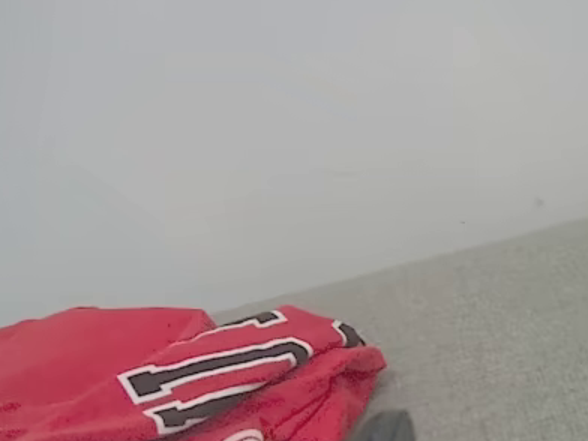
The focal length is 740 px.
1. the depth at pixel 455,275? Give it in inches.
15.9 inches
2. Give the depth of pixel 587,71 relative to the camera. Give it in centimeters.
56.7 centimeters
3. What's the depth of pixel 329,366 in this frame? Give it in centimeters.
28.3 centimeters
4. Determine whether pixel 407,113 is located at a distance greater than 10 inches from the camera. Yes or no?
yes
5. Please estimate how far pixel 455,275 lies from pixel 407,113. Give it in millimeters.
217 millimeters
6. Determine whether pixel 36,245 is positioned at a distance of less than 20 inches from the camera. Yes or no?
no
